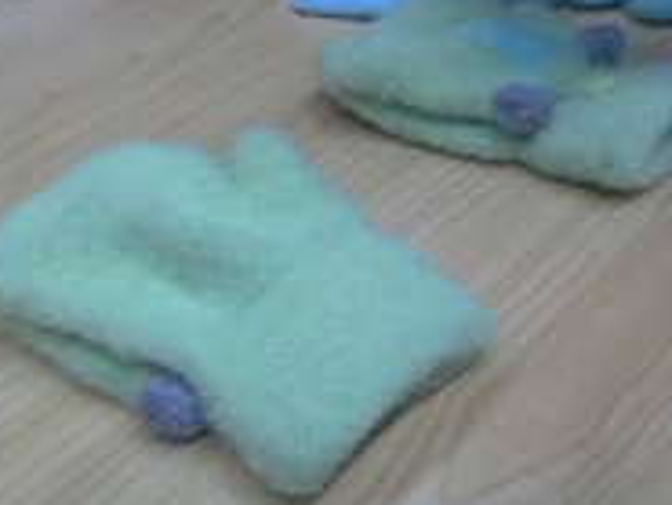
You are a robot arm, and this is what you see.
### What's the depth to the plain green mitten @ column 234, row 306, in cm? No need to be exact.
Approximately 17 cm.

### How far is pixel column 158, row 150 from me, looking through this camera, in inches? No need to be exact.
Approximately 8 in.

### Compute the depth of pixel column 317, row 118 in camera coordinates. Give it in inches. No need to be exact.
Approximately 11 in.

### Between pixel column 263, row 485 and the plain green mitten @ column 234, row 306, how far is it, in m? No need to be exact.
Approximately 0.04 m.

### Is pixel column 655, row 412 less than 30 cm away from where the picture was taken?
Yes.

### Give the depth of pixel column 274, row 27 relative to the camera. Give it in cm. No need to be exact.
Approximately 34 cm.

